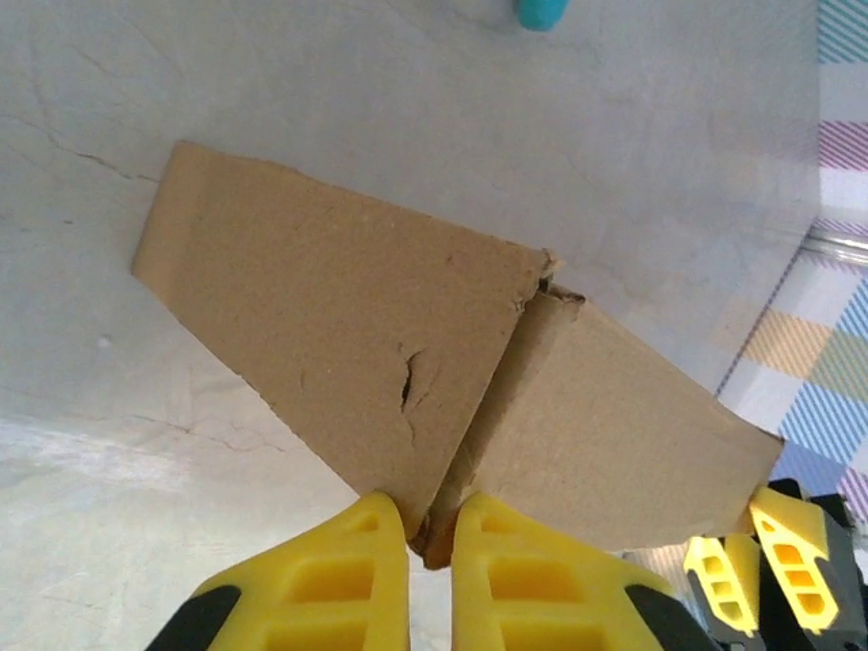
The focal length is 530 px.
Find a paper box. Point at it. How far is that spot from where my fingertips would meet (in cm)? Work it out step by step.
Where the fingertips would meet: at (430, 528), depth ≈ 9.3 cm
Paper box: at (414, 342), depth ≈ 9.6 cm
Forward = object depth - fingertip depth = 9.6 - 9.3 = 0.3 cm
Right of the fingertips ≈ -0.3 cm
Down from the fingertips ≈ -3.2 cm
Distance = √(forward² + right² + down²) = √(0.3² + (-0.3)² + (-3.2)²) = 3.2 cm
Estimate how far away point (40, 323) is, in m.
0.18
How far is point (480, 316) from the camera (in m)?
0.09
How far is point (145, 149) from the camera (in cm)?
17.8
